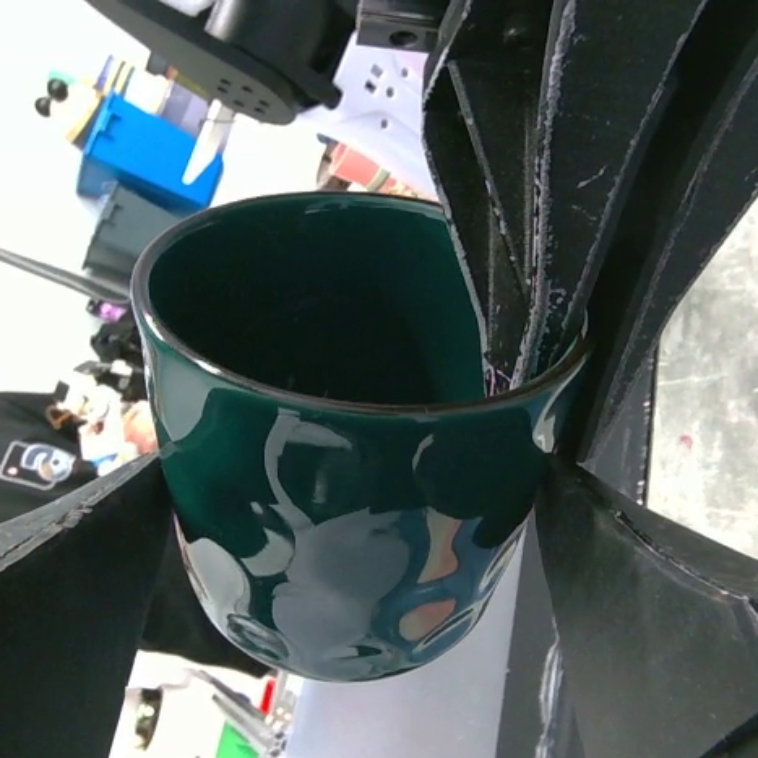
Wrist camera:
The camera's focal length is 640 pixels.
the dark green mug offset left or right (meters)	0.002 right
